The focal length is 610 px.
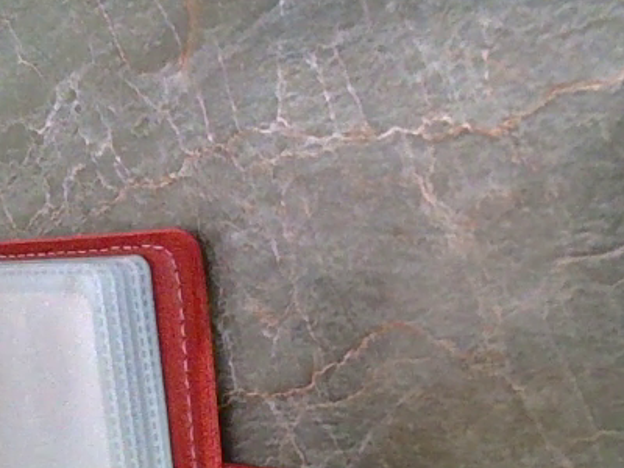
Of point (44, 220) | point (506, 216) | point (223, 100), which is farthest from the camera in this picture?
point (44, 220)

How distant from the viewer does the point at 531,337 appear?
0.254ft

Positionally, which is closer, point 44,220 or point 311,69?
point 311,69

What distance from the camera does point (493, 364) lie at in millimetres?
80

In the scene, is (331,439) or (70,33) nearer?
(331,439)

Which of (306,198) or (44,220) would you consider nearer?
(306,198)

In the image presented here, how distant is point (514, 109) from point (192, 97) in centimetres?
5.3

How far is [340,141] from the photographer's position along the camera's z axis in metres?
0.09

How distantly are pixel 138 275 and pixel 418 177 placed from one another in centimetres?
4.8

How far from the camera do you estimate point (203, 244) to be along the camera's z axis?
0.344 feet

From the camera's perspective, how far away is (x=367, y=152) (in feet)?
0.29

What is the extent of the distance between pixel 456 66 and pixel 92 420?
8.2 centimetres

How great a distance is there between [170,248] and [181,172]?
1.3cm

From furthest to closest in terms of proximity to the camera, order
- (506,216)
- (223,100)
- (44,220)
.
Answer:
(44,220) → (223,100) → (506,216)

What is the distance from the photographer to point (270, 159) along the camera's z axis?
9.7cm

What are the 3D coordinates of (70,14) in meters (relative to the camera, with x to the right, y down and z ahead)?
(-0.043, -0.039, 0.117)

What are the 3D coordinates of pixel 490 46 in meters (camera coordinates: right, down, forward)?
(0.023, -0.024, 0.078)

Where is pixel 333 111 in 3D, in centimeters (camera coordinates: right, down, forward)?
(0.3, -1.8, 9.0)

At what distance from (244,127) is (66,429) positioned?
62 millimetres

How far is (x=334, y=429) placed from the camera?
0.09 meters

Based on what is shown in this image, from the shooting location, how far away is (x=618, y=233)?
71 mm

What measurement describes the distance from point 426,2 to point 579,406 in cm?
5.7

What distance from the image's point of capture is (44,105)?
0.12m
